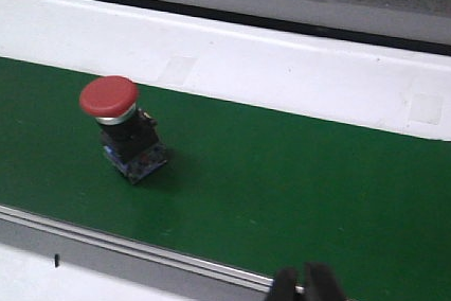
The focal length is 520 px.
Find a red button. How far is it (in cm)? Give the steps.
Pixel: (107, 96)
Opposite edges: (80, 96), (137, 96)
Apparent span = 137 − 80 = 57 px
Actual span ≈ 3.5 cm
Depth = focal length × actual span / apparent span = 520 × 3.5 / 57 = 31.9 cm
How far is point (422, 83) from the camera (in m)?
0.550
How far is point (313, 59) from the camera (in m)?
0.586
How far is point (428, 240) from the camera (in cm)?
34.8
